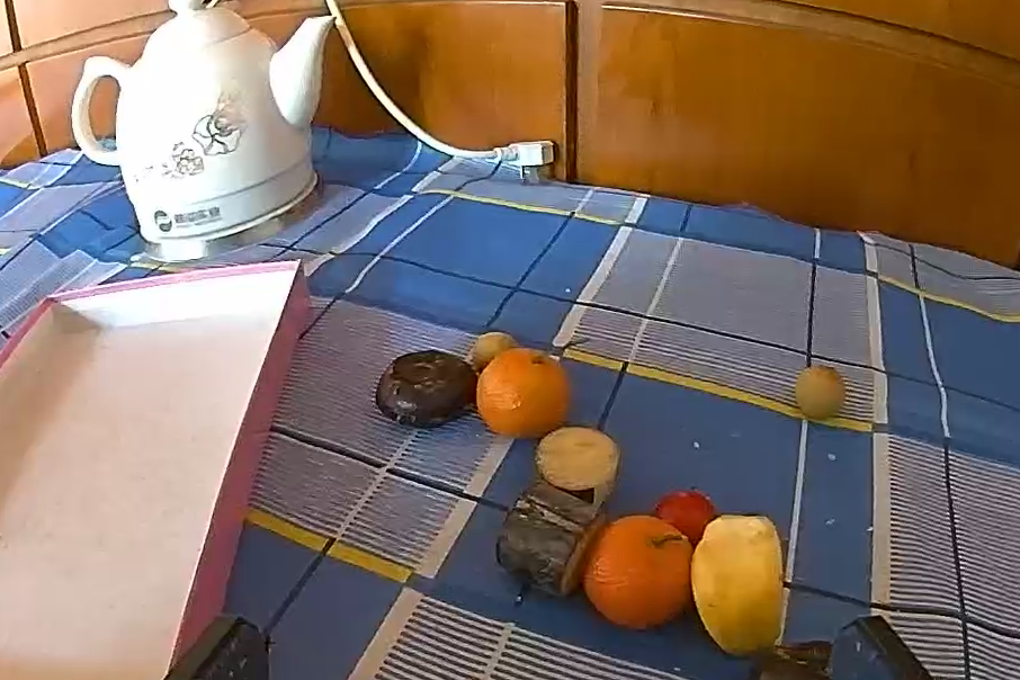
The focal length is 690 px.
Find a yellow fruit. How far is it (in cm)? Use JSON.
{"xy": [740, 591], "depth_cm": 21.2}
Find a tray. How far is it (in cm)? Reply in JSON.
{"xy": [70, 520], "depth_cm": 26.0}
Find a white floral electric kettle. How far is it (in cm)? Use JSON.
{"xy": [214, 108], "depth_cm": 39.4}
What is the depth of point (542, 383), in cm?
30.1
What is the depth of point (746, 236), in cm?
46.4
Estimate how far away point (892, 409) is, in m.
0.333
